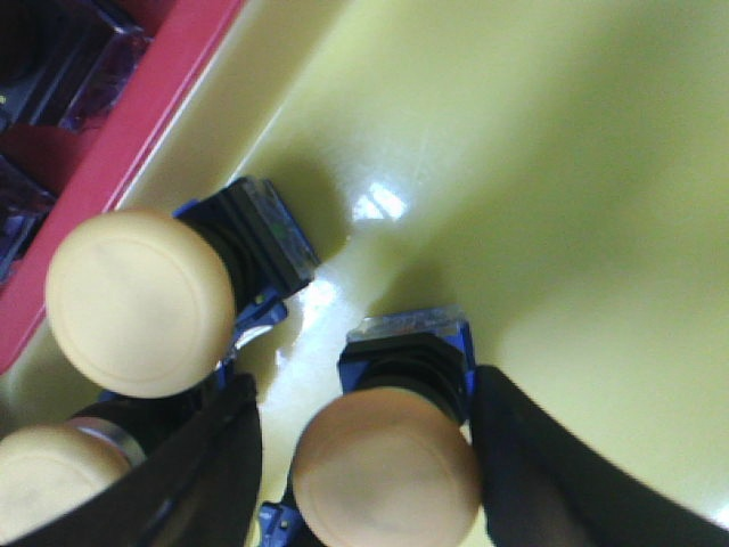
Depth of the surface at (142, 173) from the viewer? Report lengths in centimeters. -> 15.4 cm
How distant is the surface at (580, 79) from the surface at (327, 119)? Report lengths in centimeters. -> 7.4 cm
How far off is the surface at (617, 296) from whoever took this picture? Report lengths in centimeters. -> 17.1 cm
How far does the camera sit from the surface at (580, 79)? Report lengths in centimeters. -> 16.1 cm
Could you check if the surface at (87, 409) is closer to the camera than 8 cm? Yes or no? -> no
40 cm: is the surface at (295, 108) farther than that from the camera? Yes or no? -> no
